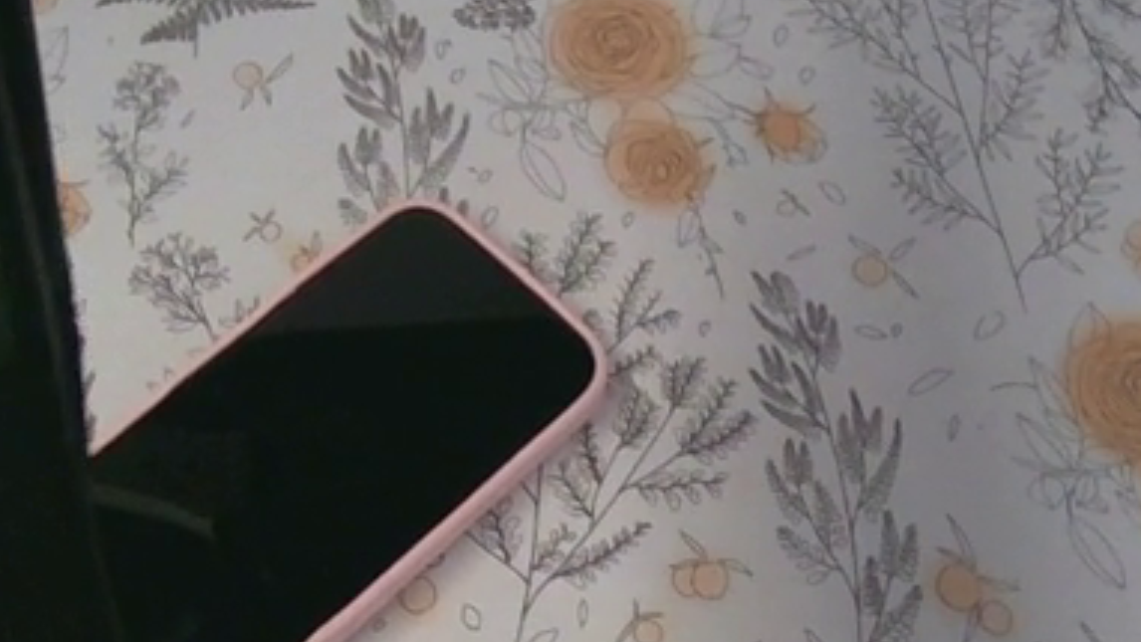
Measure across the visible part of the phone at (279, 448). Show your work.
Real size ≈ 7.6 cm
Endpoints: (198, 360), (404, 584)
Size in the image = √((404 − 198)² + (584 − 360)²) = 304 px
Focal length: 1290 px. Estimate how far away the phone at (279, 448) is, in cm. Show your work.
Depth = focal length × real size / size in the image = 1290 × 7.6 / 304 = 32.2 cm
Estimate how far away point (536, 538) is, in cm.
31.1
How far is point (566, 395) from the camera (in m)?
0.31
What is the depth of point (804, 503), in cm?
31.6
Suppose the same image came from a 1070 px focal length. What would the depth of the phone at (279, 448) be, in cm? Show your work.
Depth = focal length × real size / size in the image = 1070 × 7.6 / 304 = 26.8 cm
